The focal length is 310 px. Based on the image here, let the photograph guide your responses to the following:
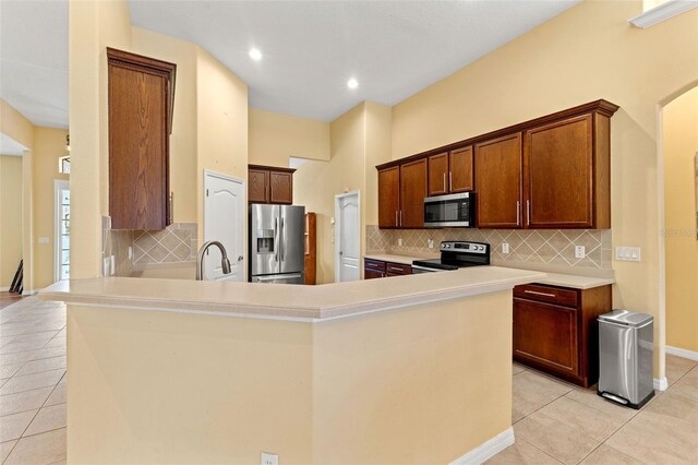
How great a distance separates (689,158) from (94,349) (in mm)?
5002

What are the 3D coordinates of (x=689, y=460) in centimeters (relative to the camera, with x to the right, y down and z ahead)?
(193, 129, 174)

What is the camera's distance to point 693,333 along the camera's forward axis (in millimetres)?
3051

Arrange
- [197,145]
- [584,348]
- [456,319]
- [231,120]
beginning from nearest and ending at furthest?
[456,319] → [584,348] → [197,145] → [231,120]

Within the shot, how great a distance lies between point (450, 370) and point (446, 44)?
142 inches

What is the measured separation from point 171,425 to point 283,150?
5.03 meters

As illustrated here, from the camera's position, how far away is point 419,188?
446 centimetres

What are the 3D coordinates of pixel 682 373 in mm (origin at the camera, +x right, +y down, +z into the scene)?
(2971, 1259, 2748)

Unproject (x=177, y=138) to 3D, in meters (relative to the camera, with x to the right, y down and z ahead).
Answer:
(-1.93, -1.06, 3.46)

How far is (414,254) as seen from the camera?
4.93m

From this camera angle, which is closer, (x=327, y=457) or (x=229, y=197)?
(x=327, y=457)

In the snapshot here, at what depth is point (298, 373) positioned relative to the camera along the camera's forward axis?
121 centimetres

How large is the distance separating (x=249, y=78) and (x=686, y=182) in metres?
5.26

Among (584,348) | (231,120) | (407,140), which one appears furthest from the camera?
(407,140)

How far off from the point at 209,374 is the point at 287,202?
4.29 meters

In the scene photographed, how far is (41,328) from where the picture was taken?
3.98 meters

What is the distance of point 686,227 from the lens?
3.13 m

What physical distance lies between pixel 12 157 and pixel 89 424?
311 inches

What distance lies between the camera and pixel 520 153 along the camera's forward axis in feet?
10.4

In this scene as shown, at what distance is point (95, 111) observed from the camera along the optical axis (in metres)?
1.67

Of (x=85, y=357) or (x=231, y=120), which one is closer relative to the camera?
(x=85, y=357)

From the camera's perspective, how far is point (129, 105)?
1870 millimetres

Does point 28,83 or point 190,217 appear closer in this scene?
point 190,217
